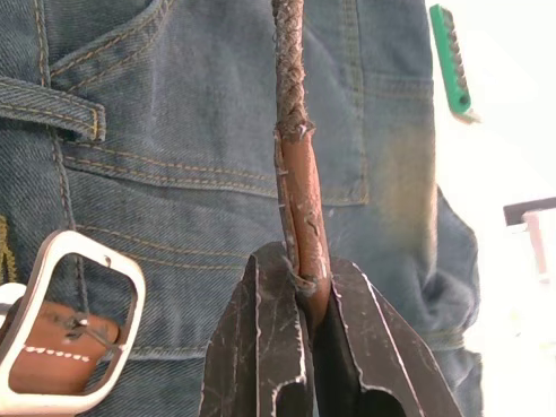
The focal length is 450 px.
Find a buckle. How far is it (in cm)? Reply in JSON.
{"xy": [0, 400], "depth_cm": 10.0}
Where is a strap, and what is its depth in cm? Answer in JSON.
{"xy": [298, 185], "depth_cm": 7.1}
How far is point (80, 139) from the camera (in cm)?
15.0
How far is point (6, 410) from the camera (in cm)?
10.2
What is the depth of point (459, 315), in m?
0.304
